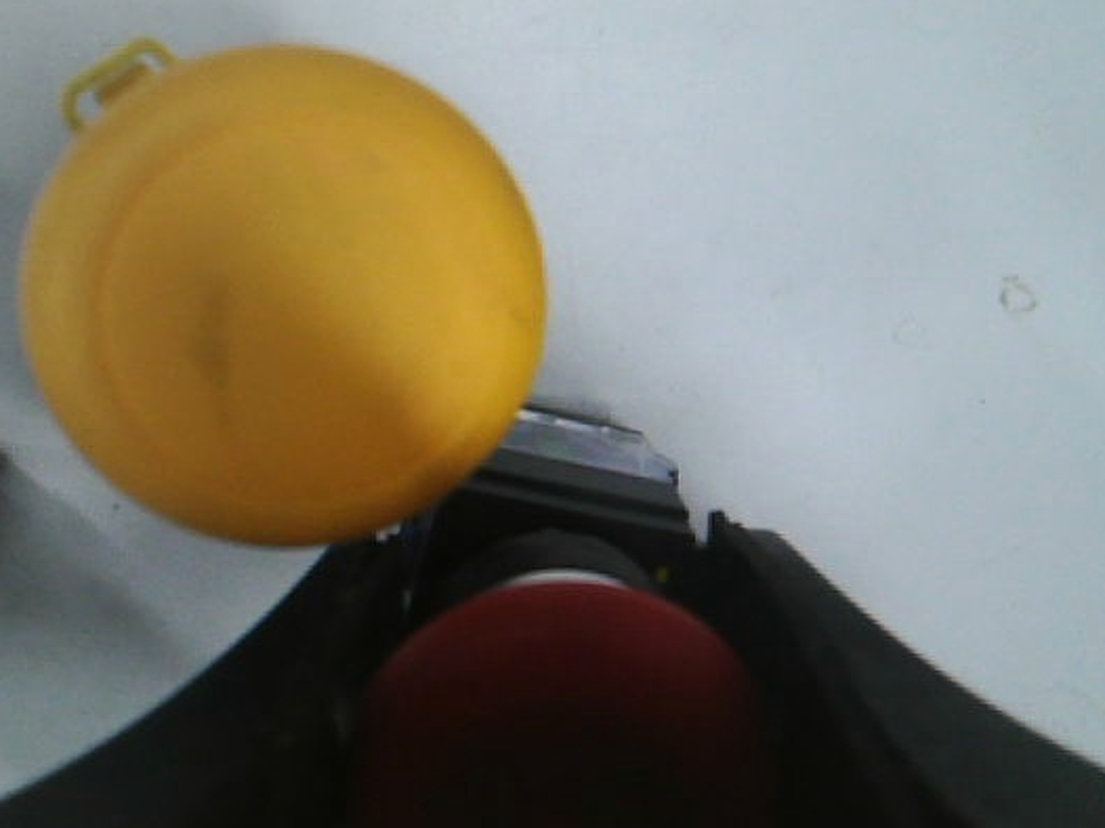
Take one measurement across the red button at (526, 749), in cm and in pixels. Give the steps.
Real size ≈ 3.7 cm
Edge pixels: (358, 749), (767, 749)
Apparent size = 767 - 358 = 409 px
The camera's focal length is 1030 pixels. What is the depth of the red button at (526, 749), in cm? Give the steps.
Distance from the camera = focal length · real size / apparent size = 1030 · 3.7 / 409 = 9.3 cm
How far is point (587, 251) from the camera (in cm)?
16.2
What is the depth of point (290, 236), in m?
0.074
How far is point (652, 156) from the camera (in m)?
0.162
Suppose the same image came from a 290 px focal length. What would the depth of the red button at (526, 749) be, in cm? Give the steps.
Distance from the camera = focal length · real size / apparent size = 290 · 3.7 / 409 = 2.6 cm
